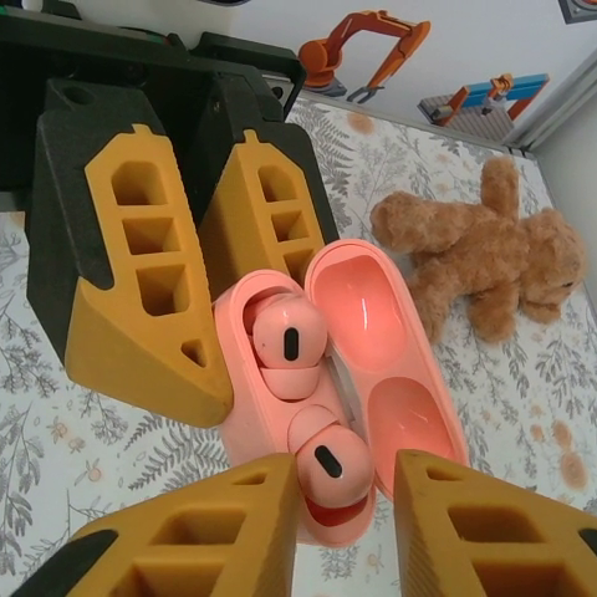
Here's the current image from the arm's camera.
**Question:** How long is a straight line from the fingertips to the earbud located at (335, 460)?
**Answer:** 4 mm

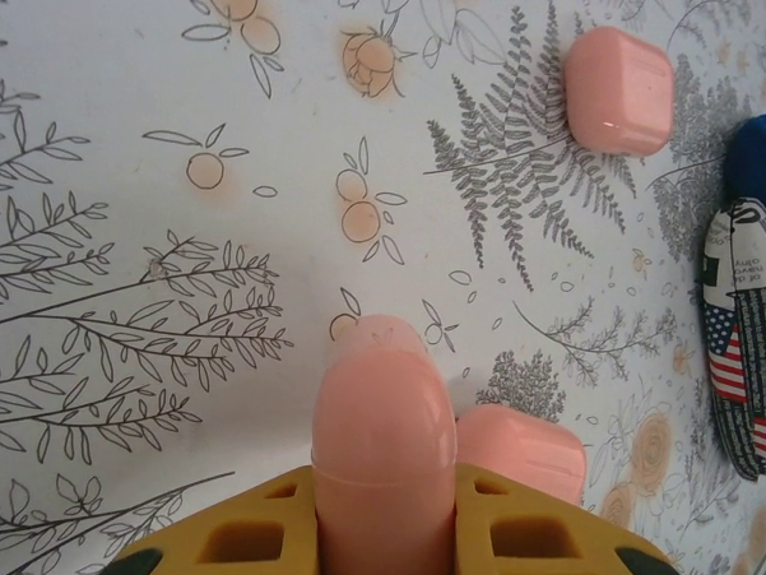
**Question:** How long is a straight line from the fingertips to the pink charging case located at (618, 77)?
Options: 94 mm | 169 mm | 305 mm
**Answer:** 169 mm

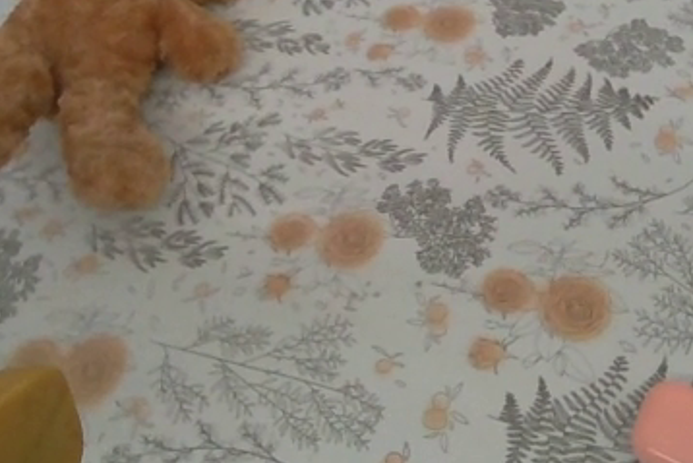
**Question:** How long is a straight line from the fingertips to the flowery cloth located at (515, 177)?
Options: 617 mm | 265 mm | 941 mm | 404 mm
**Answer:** 404 mm

